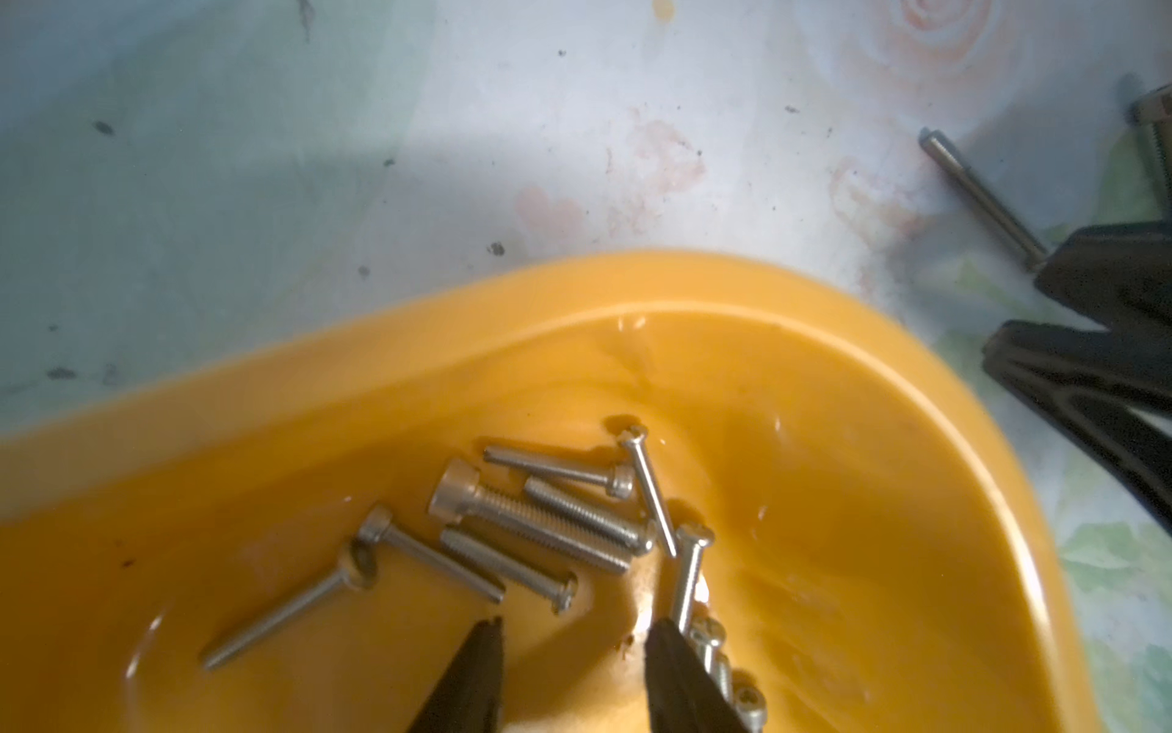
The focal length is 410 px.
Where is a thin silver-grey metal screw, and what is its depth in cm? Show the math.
Position in the image: (555, 589)
Edge pixels: (455, 527), (573, 598)
Size in pixels = √((573 − 455)² + (598 − 527)²) = 138 px
True size ≈ 3.1 cm
Depth = focal length × true size ÷ size in pixels = 410 × 3.1 ÷ 138 = 9.2 cm
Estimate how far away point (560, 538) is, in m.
0.10
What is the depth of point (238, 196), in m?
0.09
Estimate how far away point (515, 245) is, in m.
0.10
